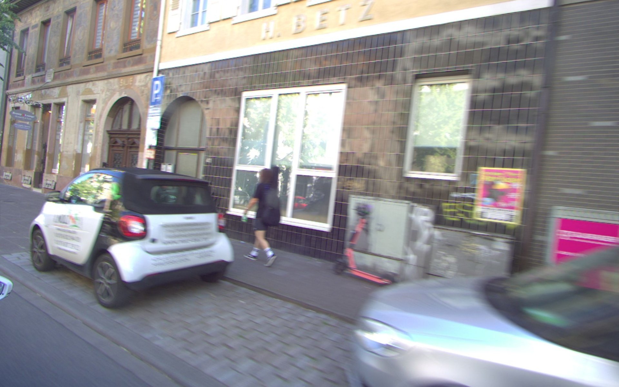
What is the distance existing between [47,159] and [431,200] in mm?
15851

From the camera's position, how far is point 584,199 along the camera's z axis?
457cm

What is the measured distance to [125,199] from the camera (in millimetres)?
3583

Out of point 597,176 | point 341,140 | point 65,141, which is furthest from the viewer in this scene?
point 65,141

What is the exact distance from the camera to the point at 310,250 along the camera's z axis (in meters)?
6.85

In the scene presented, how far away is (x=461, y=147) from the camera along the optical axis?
5.64 m

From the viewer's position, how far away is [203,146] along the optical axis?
9.15 metres

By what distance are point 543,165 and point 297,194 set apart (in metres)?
4.51

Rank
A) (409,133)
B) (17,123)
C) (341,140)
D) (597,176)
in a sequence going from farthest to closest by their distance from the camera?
(17,123)
(341,140)
(409,133)
(597,176)

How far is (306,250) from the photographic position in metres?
6.90

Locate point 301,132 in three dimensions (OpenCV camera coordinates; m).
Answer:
(-0.22, -1.53, 7.22)

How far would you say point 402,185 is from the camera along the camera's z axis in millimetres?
5918

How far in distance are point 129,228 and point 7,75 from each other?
65.9 ft

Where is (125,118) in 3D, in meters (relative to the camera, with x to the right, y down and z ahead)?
(-6.61, -2.89, 11.35)

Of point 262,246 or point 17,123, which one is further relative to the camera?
point 17,123

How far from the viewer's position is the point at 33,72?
49.3 feet

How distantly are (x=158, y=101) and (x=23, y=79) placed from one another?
1462 cm

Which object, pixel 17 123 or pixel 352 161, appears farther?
pixel 17 123

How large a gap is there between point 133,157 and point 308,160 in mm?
7152

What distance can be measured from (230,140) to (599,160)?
725 cm

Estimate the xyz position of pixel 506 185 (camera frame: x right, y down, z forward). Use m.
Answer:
(3.14, -0.26, 5.09)

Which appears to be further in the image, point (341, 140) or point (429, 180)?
point (341, 140)

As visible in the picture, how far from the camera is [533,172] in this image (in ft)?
15.8
